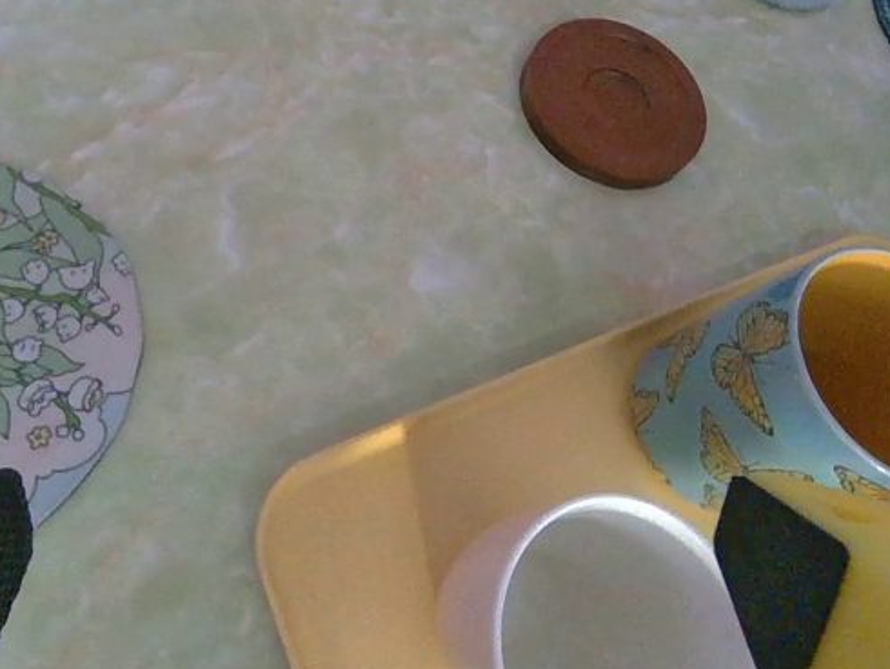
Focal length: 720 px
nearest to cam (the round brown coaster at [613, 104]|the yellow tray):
The yellow tray
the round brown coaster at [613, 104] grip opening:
10.8 cm
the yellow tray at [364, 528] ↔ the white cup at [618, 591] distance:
10.0 cm
